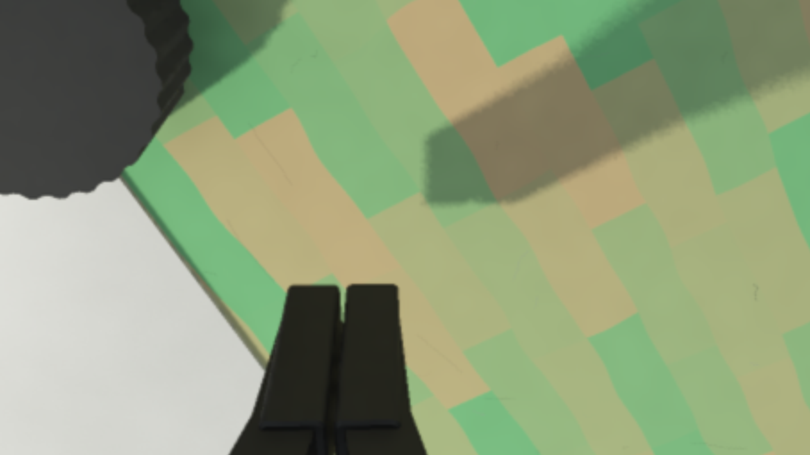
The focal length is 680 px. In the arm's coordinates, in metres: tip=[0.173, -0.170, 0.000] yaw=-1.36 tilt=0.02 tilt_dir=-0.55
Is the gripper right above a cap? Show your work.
Cap: at (25, 47)
Where the gripper would land: (350, 234)
Offset right in the image ~ -0.049 m
Offset up in the image ~ 0.052 m
Image right, in the arm's axes = (cos(yaw), sin(yaw)) = (cos(-1.36), sin(-1.36)) = (0.209, -0.978)
Image up, in the arm's axes = (-sin(yaw), cos(yaw)) = (0.978, 0.209)
Move = offset right * image right + offset up * image up = -0.049 * (0.209, -0.978) + 0.052 * (0.978, 0.209) = (0.041, 0.059) m
Goal = tip + move = (0.173, -0.170) + (0.041, 0.059) = (0.214, -0.111) m
Distance to move = sqrt(0.041**2 + 0.059**2) = 0.072 m
Lined up (within 0.02 m)? 0.072 >= 0.02, so no
